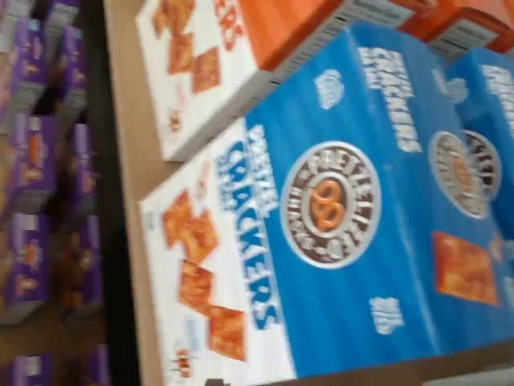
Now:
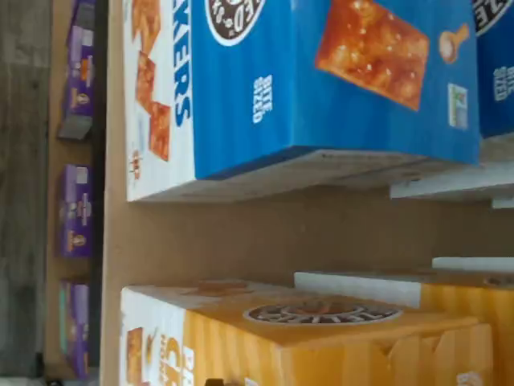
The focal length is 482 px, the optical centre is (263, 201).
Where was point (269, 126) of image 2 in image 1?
[402, 338]
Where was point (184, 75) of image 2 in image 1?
[263, 287]
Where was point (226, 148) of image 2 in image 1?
[341, 352]
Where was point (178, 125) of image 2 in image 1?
[260, 329]
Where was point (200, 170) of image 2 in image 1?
[302, 371]
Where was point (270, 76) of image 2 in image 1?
[393, 298]
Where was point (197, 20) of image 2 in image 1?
[276, 244]
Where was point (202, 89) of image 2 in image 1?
[294, 300]
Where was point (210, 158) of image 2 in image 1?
[319, 361]
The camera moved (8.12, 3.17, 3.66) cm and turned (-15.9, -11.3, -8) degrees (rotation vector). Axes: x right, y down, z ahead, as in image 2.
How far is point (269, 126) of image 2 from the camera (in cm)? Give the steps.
In image 1: (402, 338)
Lens distortion: small
Corrected for the turn = (402, 338) rotated by (15.9, 11.3, 8) degrees = (491, 231)
Shift in x = 491 - 269 = 222 px
Pixels from centre = 491 - 263 = 228 px
Depth = (focal length · move right - pixels from centre · move ahead) / shift = (482 · 8.12 - 228 · 3.66) / 222 = (3913.84 - 834.48) / 222 = 3079.36 / 222 = 13.9 cm
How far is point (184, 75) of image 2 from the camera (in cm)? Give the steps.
In image 1: (263, 287)
Lens distortion: small
Corrected for the turn = (263, 287) rotated by (15.9, 11.3, 8) degrees = (356, 158)
Shift in x = 356 - 184 = 172 px
Pixels from centre = 356 - 263 = 93 px
Depth = (focal length · move right - pixels from centre · move ahead) / shift = (482 · 8.12 - 93 · 3.66) / 172 = (3913.84 - 340.38) / 172 = 3573.46 / 172 = 20.8 cm
